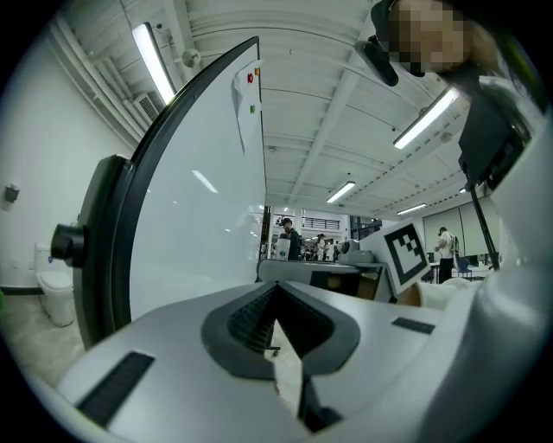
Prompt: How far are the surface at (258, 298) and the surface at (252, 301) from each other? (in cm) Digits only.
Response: 0.8

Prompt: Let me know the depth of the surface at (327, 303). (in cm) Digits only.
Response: 6.7

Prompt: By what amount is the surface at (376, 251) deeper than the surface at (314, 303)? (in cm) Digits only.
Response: 4.8

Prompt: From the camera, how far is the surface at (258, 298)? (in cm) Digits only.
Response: 8.0

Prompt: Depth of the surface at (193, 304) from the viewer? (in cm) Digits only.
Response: 6.1

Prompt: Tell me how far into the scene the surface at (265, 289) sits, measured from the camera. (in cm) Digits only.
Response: 9.2

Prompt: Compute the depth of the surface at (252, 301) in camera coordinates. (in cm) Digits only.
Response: 7.3

